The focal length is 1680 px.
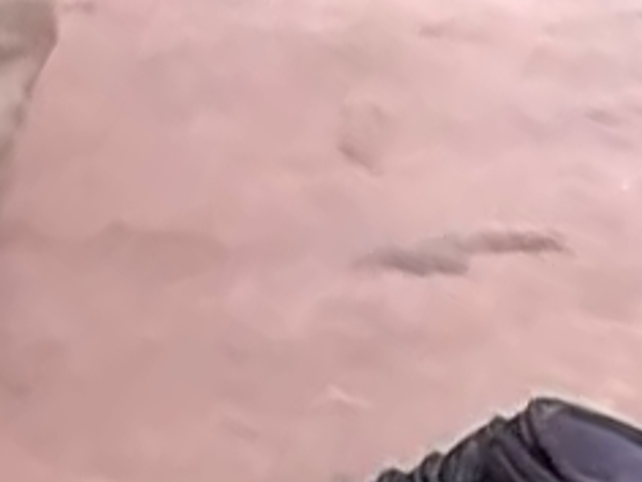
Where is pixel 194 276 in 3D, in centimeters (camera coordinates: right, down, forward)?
(-12.7, 3.5, 167.3)

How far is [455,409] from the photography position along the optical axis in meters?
1.345

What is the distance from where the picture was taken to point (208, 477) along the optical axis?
4.101ft

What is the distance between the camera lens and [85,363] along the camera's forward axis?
143.9cm

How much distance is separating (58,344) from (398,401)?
0.314m

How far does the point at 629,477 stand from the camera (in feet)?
3.216

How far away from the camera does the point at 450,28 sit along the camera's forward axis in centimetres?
207.7

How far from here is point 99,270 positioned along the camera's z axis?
1.613 m

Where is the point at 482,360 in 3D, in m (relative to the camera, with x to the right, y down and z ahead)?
(0.133, 0.099, 1.401)

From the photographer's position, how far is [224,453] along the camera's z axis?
1274 mm

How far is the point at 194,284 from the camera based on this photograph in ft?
5.416

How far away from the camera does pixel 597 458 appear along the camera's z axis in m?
0.985

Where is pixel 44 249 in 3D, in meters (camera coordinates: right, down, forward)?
(-0.268, 0.008, 1.614)
